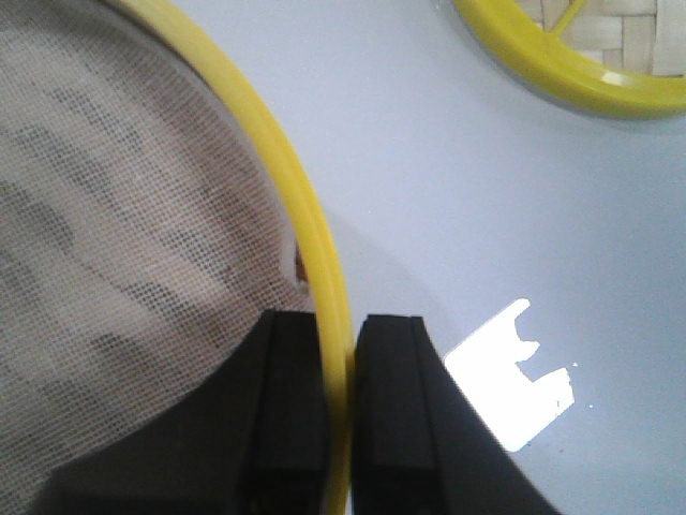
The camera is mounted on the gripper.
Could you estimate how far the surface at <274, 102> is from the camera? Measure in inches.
9.9
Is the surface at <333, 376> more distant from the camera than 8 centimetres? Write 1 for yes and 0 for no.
1
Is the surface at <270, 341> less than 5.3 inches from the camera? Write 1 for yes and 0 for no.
1
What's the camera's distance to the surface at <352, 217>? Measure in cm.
24.7
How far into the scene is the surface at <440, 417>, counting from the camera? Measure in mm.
82
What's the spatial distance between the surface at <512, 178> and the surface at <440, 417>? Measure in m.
0.197
